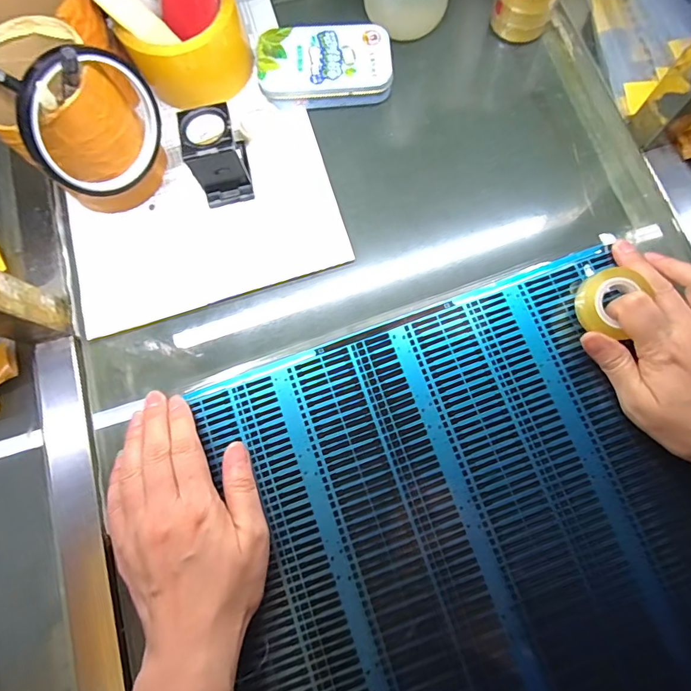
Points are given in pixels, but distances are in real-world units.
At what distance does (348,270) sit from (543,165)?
0.185 m

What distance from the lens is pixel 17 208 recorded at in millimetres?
358

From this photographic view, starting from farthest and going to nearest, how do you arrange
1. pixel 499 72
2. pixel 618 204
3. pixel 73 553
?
1. pixel 499 72
2. pixel 618 204
3. pixel 73 553

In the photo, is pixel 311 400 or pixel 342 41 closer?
pixel 311 400

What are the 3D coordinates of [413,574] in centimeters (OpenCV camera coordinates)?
(4.5, 14.9, 28.1)

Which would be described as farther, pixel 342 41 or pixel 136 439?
pixel 342 41

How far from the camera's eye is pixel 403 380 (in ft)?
1.005

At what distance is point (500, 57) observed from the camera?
37.0cm

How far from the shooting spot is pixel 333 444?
30.1 cm

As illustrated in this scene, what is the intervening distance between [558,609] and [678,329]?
0.195 m

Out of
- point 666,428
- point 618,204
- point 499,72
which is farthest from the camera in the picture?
point 499,72

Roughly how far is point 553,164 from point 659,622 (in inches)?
13.10

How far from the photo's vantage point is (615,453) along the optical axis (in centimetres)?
28.7

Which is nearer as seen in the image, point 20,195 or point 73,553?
point 73,553

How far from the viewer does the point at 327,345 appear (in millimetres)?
316

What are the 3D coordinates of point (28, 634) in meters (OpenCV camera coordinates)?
(-0.208, 0.190, 0.296)

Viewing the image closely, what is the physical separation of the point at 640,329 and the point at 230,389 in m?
0.281

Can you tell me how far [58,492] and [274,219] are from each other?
25.0 centimetres

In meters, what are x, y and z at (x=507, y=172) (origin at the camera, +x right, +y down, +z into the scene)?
(0.133, -0.142, 0.341)

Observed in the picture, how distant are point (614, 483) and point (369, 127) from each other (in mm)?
331

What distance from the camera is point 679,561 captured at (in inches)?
10.61

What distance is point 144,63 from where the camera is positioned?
0.345 m

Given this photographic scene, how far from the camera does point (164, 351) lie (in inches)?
12.99
